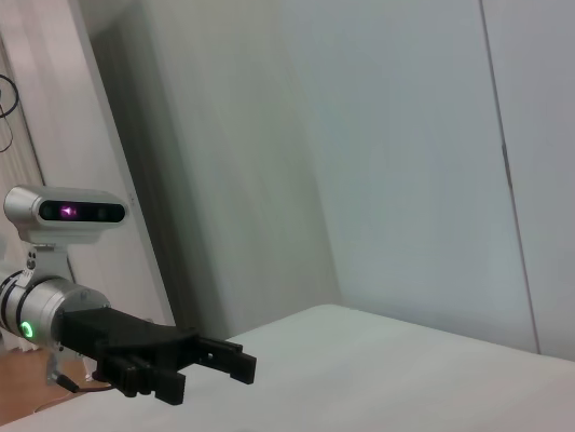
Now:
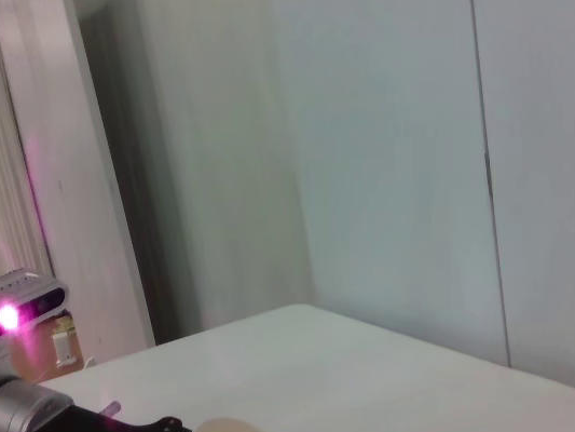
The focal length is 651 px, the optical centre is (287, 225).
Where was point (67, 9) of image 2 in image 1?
[77, 28]
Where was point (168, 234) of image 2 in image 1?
[189, 244]
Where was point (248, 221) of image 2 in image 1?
[268, 226]
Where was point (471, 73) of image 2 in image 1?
[485, 69]
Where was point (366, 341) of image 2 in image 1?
[394, 337]
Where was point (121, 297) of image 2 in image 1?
[145, 308]
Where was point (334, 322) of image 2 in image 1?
[362, 320]
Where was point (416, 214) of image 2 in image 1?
[437, 209]
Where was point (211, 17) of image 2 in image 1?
[221, 28]
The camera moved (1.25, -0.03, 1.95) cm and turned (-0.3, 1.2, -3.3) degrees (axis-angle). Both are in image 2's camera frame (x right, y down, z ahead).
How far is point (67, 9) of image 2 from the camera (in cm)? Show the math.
Match in image 1: (77, 28)
Lens distortion: small
Corrected for the turn = (77, 28) rotated by (0.3, -1.2, 3.3) degrees = (73, 11)
Shift in x = 73 - 67 = 6 px, too small to triangulate
Depth by eye ≈ 198.2 cm
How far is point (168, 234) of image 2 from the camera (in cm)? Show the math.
Match in image 1: (189, 244)
Lens distortion: small
Corrected for the turn = (189, 244) rotated by (0.3, -1.2, 3.3) degrees = (174, 235)
Shift in x = 174 - 168 = 6 px, too small to triangulate
Depth by eye ≈ 207.8 cm
